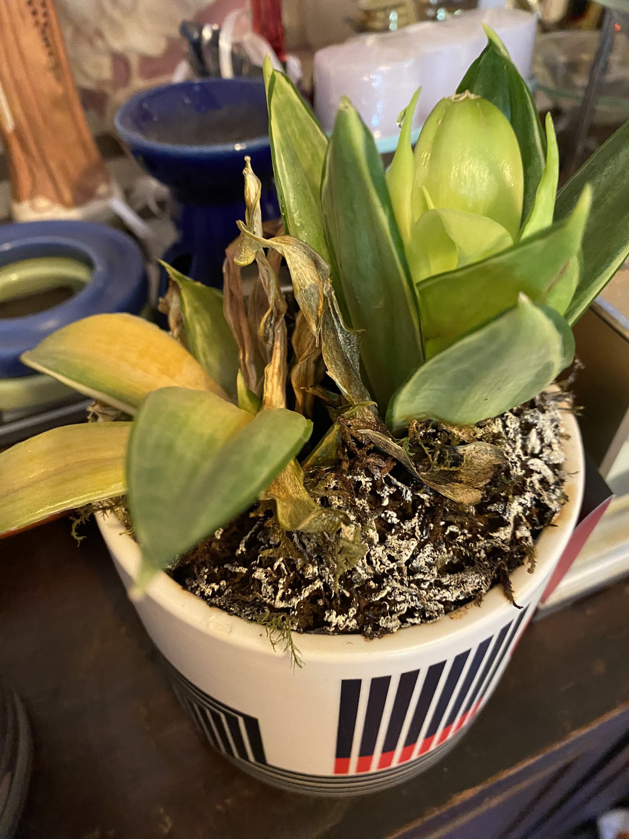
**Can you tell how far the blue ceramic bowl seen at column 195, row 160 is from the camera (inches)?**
About 13.0 inches from the camera.

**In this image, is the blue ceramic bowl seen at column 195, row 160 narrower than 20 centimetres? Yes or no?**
Yes

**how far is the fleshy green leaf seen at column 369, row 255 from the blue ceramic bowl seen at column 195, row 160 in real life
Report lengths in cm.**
Roughly 17.1 centimetres.

